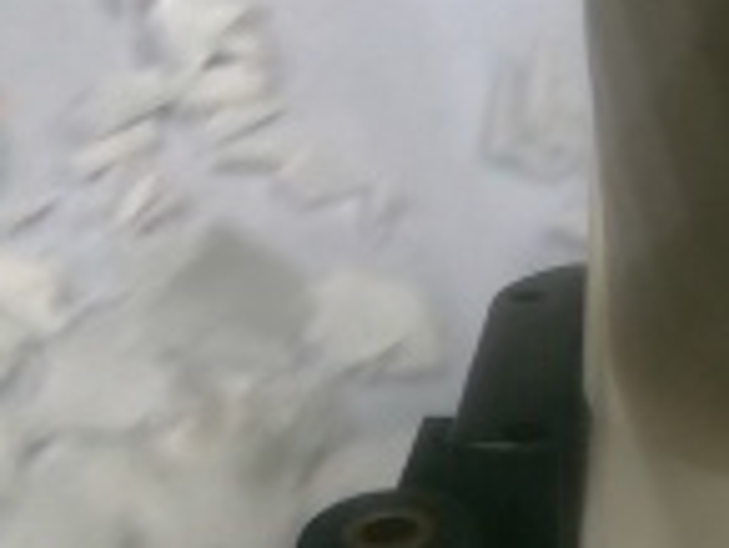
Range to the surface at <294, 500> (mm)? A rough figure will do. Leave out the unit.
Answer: 203
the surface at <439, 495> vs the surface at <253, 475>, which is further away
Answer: surface at <253, 475>
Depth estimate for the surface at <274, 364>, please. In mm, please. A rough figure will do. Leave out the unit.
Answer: 218
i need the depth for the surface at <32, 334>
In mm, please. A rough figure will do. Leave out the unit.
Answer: 212
